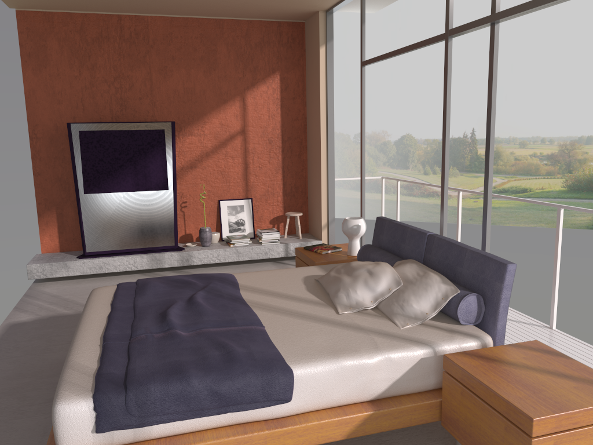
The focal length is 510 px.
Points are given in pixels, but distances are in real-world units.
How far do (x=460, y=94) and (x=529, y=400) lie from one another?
2133 centimetres

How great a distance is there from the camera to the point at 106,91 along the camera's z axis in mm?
6310

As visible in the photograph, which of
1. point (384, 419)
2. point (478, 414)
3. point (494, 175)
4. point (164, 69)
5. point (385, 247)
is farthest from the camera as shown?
point (494, 175)

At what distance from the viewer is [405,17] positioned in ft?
72.2

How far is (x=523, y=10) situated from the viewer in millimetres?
3136

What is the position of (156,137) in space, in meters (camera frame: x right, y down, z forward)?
(-1.68, -1.02, 6.18)

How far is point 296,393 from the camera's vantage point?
2.47 metres

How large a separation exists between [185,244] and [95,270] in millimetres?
1119

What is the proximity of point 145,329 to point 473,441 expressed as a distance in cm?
178

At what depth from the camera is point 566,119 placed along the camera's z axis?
66.5 feet

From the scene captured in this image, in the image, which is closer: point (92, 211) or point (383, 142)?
point (92, 211)

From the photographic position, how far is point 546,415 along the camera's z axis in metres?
2.00

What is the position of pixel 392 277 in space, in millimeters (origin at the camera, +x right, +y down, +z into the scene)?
(616, 354, 3283)

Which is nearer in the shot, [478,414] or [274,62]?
[478,414]

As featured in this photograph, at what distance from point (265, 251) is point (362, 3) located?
3137mm

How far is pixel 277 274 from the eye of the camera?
407 centimetres

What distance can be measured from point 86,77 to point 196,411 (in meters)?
5.14

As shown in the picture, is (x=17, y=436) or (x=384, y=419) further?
(x=17, y=436)

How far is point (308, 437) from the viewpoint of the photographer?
2.46m

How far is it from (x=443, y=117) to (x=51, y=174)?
473cm

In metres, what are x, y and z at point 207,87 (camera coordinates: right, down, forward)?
(-1.16, -1.74, 6.64)

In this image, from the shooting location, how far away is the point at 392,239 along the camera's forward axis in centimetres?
407

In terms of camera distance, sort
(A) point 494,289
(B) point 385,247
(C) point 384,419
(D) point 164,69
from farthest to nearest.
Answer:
(D) point 164,69
(B) point 385,247
(A) point 494,289
(C) point 384,419
